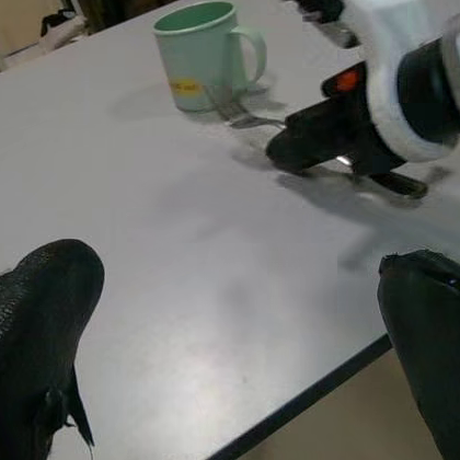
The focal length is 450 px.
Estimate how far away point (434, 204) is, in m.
0.277
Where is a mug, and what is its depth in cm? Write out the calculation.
Pixel: (198, 36)
Endpoints: (166, 69), (261, 37)
Apparent span = √((261 − 166)² + (69 − 37)²) = 100 px
Physical span ≈ 8.5 cm
Depth = focal length × physical span / apparent span = 450 × 8.5 / 100 = 38.2 cm
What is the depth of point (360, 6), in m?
0.207
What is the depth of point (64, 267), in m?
0.085
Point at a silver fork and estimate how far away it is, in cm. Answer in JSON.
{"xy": [417, 187], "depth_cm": 28.0}
